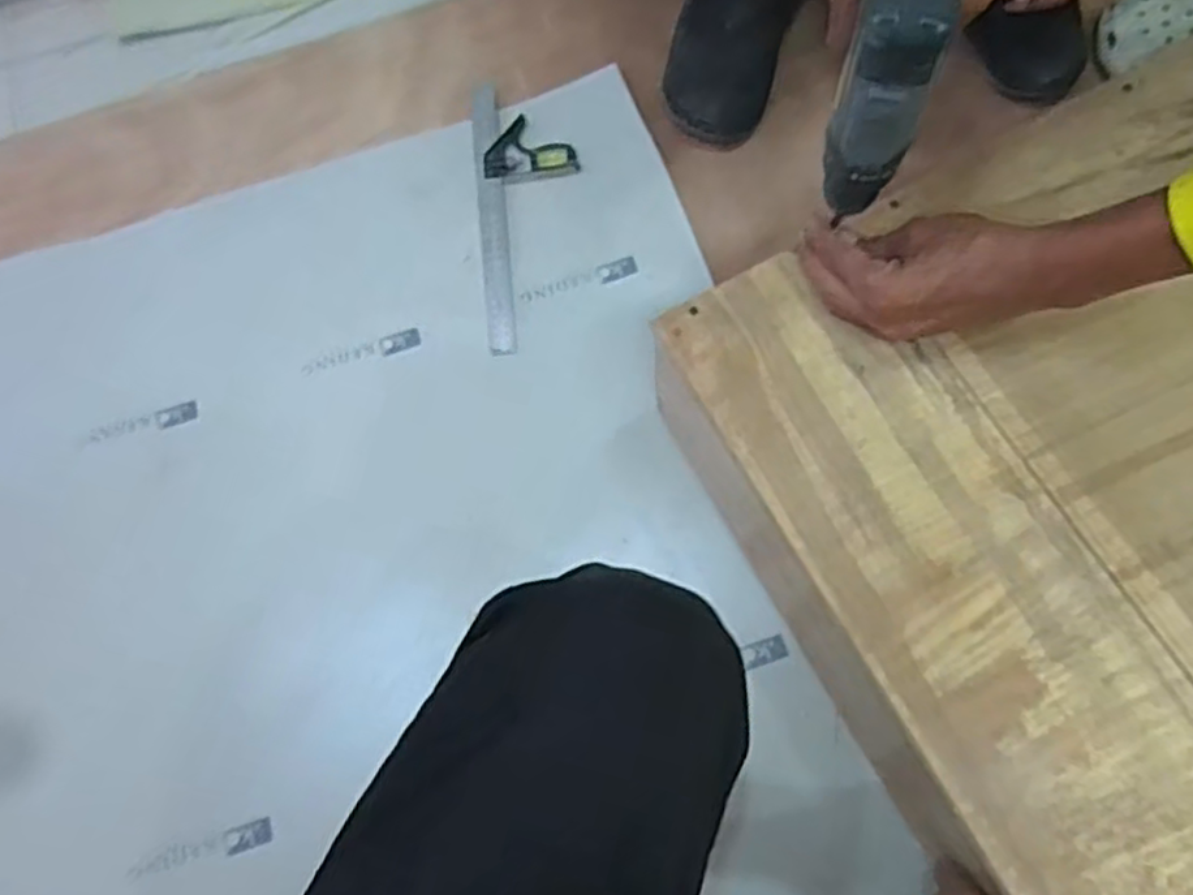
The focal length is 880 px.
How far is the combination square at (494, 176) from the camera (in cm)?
88.0
